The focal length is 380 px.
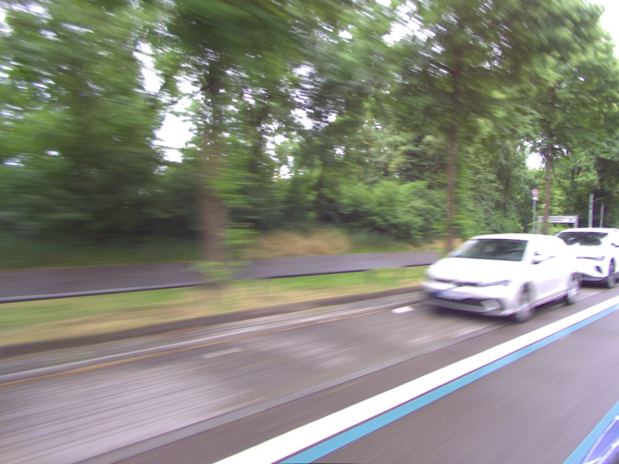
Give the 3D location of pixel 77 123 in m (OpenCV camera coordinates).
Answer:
(-5.95, -2.68, 9.99)

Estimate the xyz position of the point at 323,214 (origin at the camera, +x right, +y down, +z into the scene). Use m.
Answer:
(0.74, -0.86, 19.65)

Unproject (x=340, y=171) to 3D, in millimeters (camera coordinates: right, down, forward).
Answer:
(1581, -2951, 19264)

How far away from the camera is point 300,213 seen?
17734 mm

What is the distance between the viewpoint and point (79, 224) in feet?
37.9

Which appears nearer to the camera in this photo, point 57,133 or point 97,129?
point 57,133

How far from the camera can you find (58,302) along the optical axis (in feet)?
19.7

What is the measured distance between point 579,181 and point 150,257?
1583 inches

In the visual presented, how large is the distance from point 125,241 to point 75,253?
4.28ft

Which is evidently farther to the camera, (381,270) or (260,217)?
(260,217)

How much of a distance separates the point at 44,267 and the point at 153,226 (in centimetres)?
473

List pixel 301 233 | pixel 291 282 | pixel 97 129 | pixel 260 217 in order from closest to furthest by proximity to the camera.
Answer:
pixel 291 282
pixel 97 129
pixel 260 217
pixel 301 233

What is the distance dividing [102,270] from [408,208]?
14744mm

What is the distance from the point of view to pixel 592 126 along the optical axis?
1602 centimetres

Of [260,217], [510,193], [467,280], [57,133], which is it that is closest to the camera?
[467,280]

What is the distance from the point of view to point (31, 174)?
35.3ft

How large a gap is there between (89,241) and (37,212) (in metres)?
1.59

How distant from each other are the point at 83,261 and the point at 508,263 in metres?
9.74

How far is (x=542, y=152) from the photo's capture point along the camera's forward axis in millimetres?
17739

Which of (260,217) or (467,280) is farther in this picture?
(260,217)

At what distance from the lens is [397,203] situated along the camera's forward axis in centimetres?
1951

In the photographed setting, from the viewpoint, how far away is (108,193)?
10.9 m

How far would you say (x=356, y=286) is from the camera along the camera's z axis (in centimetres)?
810
